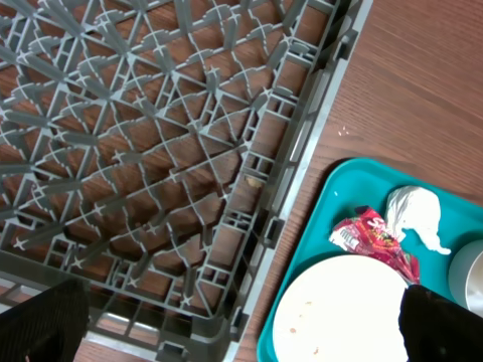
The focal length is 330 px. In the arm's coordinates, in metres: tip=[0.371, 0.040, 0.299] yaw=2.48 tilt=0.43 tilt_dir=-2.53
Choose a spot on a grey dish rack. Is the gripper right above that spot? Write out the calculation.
Grey dish rack: pixel (73, 192)
Where the gripper would land: (212, 199)
Offset right in the picture: about -0.156 m
Offset up in the picture: about 0.008 m
Picture right, in the arm's axes = (cos(yaw), sin(yaw)) = (cos(2.48), sin(2.48)) = (-0.789, 0.614)
Picture up, in the arm's axes = (-sin(yaw), cos(yaw)) = (-0.614, -0.789)
Move = offset right * picture right + offset up * picture up = -0.156 * (-0.789, 0.614) + 0.008 * (-0.614, -0.789) = (0.118, -0.102) m
New position = tip + move = (0.371, 0.040) + (0.118, -0.102) = (0.489, -0.062) m
Length of the move = sqrt(0.118^2 + (-0.102)^2) = 0.156 m
Lined up (within 0.02 m)? 0.156 >= 0.02, so no
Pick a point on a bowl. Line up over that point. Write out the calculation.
Bowl: pixel (471, 300)
Where the gripper would land: (212, 199)
Offset right in the picture: about 0.309 m
Offset up in the picture: about -0.120 m
Picture right, in the arm's axes = (cos(yaw), sin(yaw)) = (cos(2.48), sin(2.48)) = (-0.789, 0.614)
Picture up, in the arm's axes = (-sin(yaw), cos(yaw)) = (-0.614, -0.789)
Move = offset right * picture right + offset up * picture up = 0.309 * (-0.789, 0.614) + (-0.120) * (-0.614, -0.789) = (-0.170, 0.284) m
New position = tip + move = (0.371, 0.040) + (-0.170, 0.284) = (0.201, 0.324) m
Length of the move = sqrt((-0.170)^2 + 0.284^2) = 0.331 m
Lined up to begin with (within 0.02 m)? 0.331 >= 0.02, so no
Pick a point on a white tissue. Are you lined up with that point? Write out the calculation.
White tissue: pixel (413, 214)
Where the gripper would land: (212, 199)
Offset right in the picture: about 0.239 m
Offset up in the picture: about -0.018 m
Picture right, in the arm's axes = (cos(yaw), sin(yaw)) = (cos(2.48), sin(2.48)) = (-0.789, 0.614)
Picture up, in the arm's axes = (-sin(yaw), cos(yaw)) = (-0.614, -0.789)
Move = offset right * picture right + offset up * picture up = 0.239 * (-0.789, 0.614) + (-0.018) * (-0.614, -0.789) = (-0.178, 0.161) m
New position = tip + move = (0.371, 0.040) + (-0.178, 0.161) = (0.193, 0.201) m
Length of the move = sqrt((-0.178)^2 + 0.161^2) = 0.240 m
Lined up (within 0.02 m)? 0.240 >= 0.02, so no
